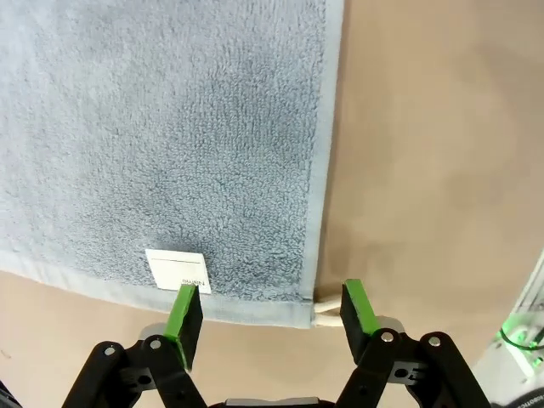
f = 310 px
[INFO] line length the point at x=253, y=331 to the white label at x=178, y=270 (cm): 6
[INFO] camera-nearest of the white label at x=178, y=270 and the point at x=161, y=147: point at x=161, y=147
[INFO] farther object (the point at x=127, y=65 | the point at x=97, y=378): point at x=127, y=65
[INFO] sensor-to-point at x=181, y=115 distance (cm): 13
